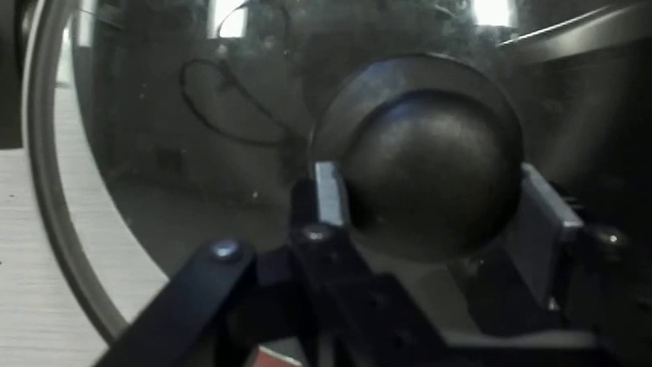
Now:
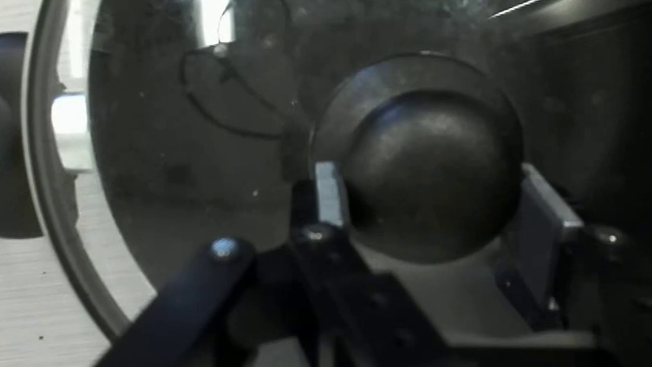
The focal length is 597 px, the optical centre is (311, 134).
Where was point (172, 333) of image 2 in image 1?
on the gripper
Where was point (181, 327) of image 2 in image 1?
on the gripper
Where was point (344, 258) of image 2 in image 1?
on the gripper
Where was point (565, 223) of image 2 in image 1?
on the gripper
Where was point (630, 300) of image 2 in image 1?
on the gripper
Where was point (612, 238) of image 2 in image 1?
on the gripper
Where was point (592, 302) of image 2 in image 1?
on the gripper
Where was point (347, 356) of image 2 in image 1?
on the gripper
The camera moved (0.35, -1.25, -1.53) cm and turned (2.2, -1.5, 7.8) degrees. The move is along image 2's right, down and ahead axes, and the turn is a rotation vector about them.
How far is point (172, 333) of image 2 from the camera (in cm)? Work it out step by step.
In image 1: it moves with the camera, so can't triangulate
Depth by eye ~ 9.5 cm
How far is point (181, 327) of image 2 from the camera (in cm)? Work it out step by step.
In image 1: it moves with the camera, so can't triangulate
Depth by eye ~ 9.7 cm
